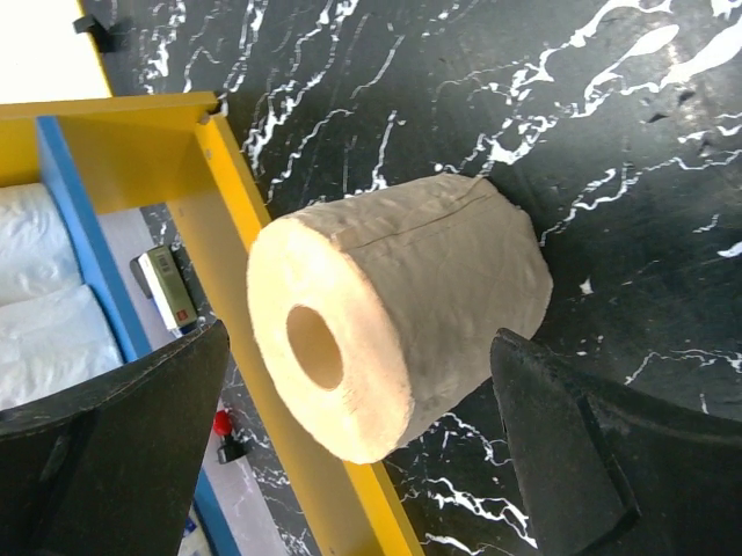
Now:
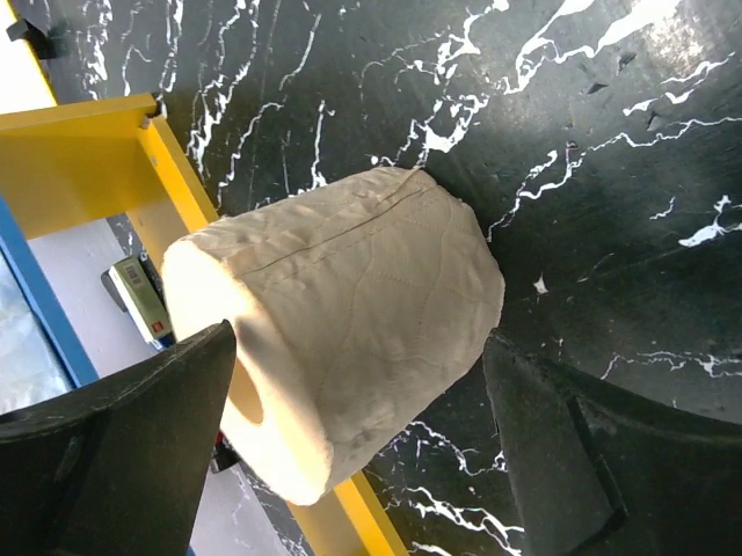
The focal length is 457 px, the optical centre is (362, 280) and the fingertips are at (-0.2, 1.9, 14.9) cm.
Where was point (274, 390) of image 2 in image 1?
[361, 352]
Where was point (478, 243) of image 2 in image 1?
[533, 246]
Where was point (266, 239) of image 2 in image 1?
[363, 222]
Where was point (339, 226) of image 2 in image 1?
[421, 218]
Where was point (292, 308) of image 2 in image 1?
[388, 280]
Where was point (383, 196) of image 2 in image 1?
[455, 197]
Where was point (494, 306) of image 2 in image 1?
[541, 303]
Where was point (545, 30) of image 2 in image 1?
[616, 67]
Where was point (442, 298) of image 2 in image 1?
[504, 289]
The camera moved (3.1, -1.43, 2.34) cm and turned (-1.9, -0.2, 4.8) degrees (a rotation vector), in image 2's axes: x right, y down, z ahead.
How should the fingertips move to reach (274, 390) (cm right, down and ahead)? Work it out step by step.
In image 1: (361, 352)
Lens distortion: small
Without the rotation = (361, 352) rotated by (1.9, 0.2, -4.8) degrees = (368, 336)
Shift in x = 368 - 274 = 94 px
Pixels from centre = 368 - 362 = 6 px
Depth = (focal length × move right - pixels from centre × move ahead) / shift = (457 × 3.1 - 6 × 2.34) / 94 = (1416.7 - 14.04) / 94 = 1402.66 / 94 = 14.9 cm
Right of the camera = (x - centre x) × depth / focal length = (274 - 362) × 14.9 / 457 = -2.9 cm
Down from the camera = (y - centre y) × depth / focal length = (390 - 280) × 14.9 / 457 = 3.6 cm
From the fingertips = (right, down, depth) - fingertips = (-2.9, 3.6, 14.9) - (-0.2, 1.9, 14.9) = (-2.7, 1.7, 0.0) cm
Is that point where the fingertips would close? maybe
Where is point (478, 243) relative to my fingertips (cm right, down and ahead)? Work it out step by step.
In image 1: (533, 246)
Lens distortion: small
Without the rotation = (533, 246) rotated by (1.9, 0.2, -4.8) degrees = (531, 216)
Shift in x = 531 - 478 = 53 px
Pixels from centre = 531 - 362 = 169 px
Depth = (focal length × move right - pixels from centre × move ahead) / shift = (457 × 3.1 - 169 × 2.34) / 53 = (1416.7 - 395.46) / 53 = 1021.24 / 53 = 19.3 cm
Right of the camera = (x - centre x) × depth / focal length = (478 - 362) × 19.3 / 457 = 4.9 cm
Down from the camera = (y - centre y) × depth / focal length = (243 - 280) × 19.3 / 457 = -1.6 cm
From the fingertips = (right, down, depth) - fingertips = (4.9, -1.6, 19.3) - (-0.2, 1.9, 14.9) = (5.1, -3.5, 4.4) cm
Is that point where the fingertips would close? no
